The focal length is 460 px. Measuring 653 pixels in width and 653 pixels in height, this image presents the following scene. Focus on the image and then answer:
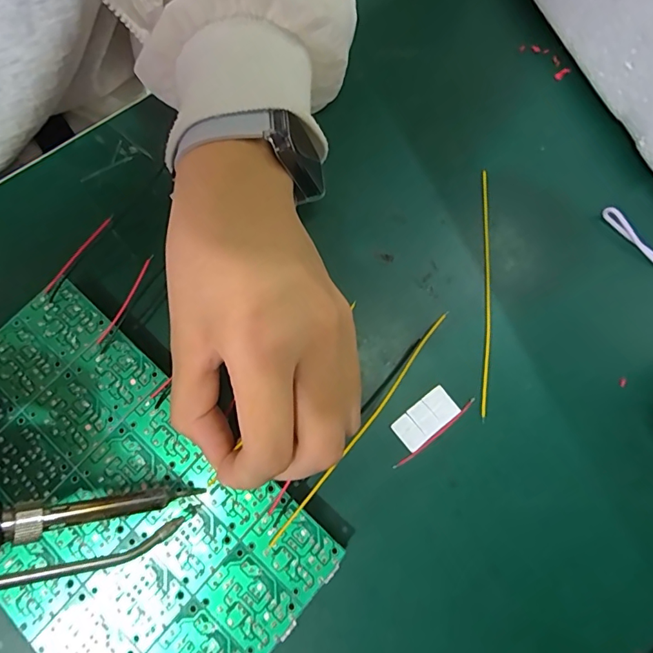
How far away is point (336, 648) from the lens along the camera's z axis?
19.5 centimetres

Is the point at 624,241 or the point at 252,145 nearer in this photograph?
the point at 252,145

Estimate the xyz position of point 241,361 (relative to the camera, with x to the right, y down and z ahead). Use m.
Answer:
(-0.028, 0.011, 0.146)

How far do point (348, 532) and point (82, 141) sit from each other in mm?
239

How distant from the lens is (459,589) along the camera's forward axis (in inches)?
8.02

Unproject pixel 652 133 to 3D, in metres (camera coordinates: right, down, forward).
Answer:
(0.163, -0.098, 0.231)

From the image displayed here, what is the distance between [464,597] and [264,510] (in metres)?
0.091

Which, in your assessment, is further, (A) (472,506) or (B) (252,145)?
(A) (472,506)

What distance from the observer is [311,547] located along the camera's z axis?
0.628 ft

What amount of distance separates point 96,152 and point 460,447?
0.783 feet

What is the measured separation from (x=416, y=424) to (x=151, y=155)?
194 millimetres

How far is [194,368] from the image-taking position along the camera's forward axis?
0.562 ft

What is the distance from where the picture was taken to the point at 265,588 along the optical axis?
0.614 ft

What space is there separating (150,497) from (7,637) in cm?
9.1

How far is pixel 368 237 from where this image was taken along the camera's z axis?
0.776 ft

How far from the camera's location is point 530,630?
0.664 feet

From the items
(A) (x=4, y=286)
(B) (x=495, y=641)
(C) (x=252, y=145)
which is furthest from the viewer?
(A) (x=4, y=286)

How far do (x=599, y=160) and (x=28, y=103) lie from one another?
1.039 feet

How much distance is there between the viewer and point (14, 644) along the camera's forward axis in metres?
0.192

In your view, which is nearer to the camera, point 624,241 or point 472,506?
point 472,506

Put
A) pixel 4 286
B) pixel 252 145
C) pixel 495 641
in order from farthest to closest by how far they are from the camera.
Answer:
pixel 4 286, pixel 495 641, pixel 252 145

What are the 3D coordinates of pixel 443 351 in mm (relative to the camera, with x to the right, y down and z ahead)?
(56, 11, 224)

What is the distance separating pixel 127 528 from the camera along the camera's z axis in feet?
0.617
